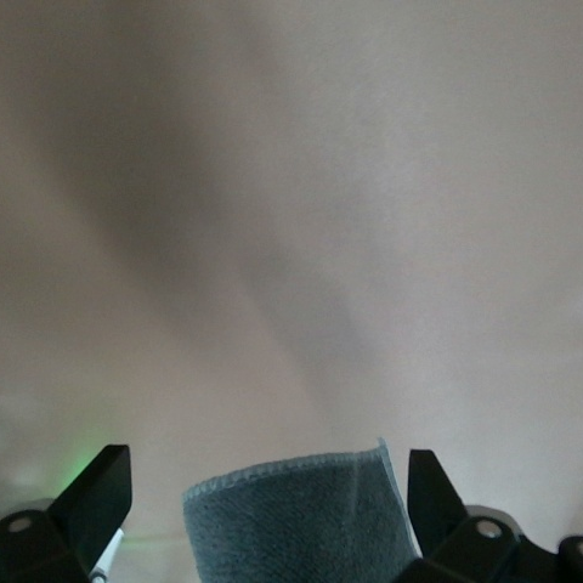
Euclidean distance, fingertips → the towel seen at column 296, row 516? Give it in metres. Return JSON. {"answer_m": 0.022}
